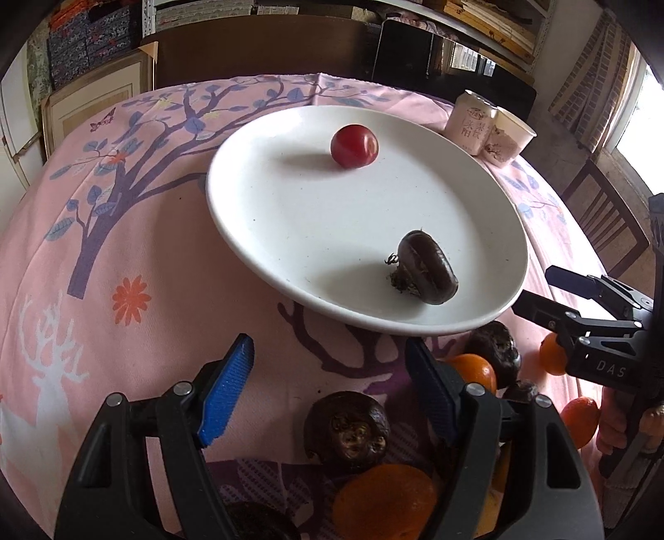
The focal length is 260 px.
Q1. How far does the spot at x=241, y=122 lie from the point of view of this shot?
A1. 25.4 centimeters

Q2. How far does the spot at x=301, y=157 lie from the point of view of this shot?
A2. 21.2 centimeters

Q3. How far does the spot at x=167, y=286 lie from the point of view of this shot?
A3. 13.4 centimeters

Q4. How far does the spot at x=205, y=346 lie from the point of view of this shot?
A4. 12.2 centimeters

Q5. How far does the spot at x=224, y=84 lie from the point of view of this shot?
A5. 31.2 centimeters

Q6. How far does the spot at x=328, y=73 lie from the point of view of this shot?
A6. 79.2 centimeters

